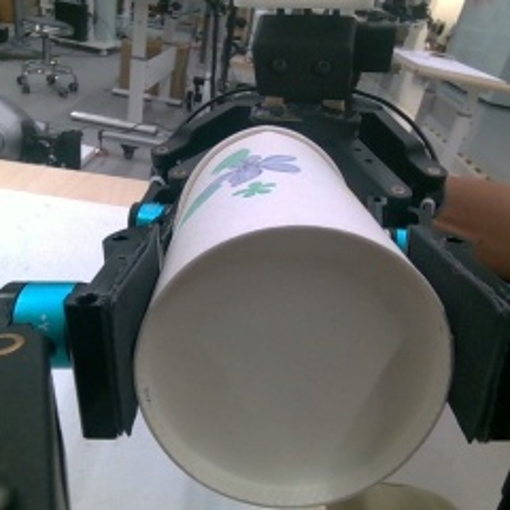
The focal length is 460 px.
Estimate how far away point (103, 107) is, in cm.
299.5
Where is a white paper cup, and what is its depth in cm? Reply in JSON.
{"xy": [292, 364], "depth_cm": 8.1}
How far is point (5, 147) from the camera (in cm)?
177.7
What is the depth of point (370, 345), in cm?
7.9
